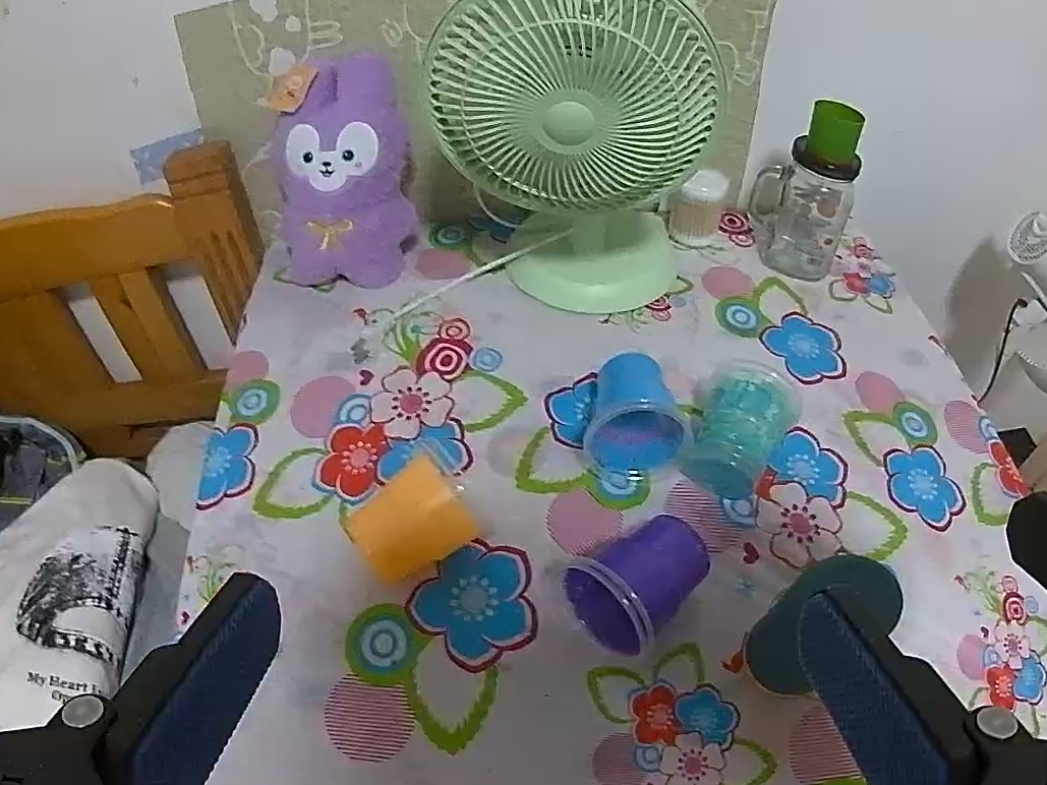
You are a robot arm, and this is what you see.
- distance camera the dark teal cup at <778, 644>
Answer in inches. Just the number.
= 13
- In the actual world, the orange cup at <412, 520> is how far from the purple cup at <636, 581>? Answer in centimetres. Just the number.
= 14
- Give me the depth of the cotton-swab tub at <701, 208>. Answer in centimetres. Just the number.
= 62
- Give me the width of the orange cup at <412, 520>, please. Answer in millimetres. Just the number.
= 73
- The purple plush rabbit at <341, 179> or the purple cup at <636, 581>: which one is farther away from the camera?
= purple plush rabbit
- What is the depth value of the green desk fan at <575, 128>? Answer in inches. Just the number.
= 16
